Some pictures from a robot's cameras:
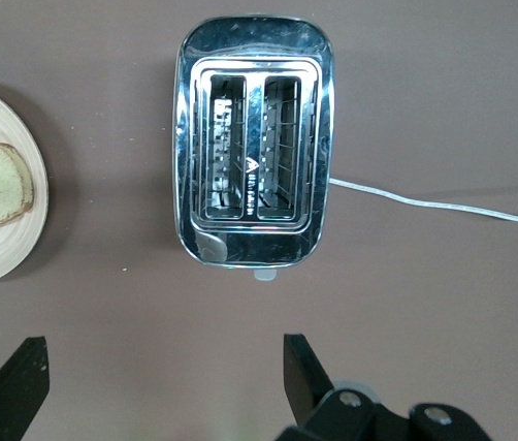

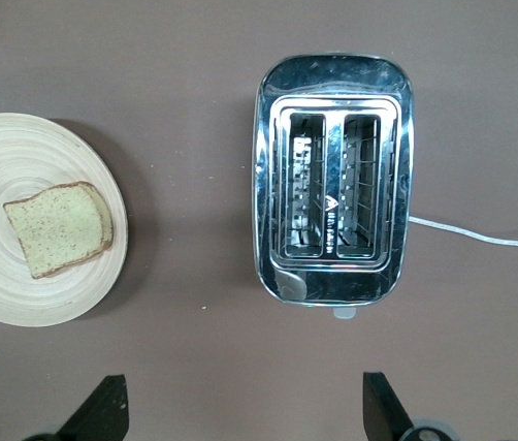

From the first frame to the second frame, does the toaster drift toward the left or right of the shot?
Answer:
right
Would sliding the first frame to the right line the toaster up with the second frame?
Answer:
yes
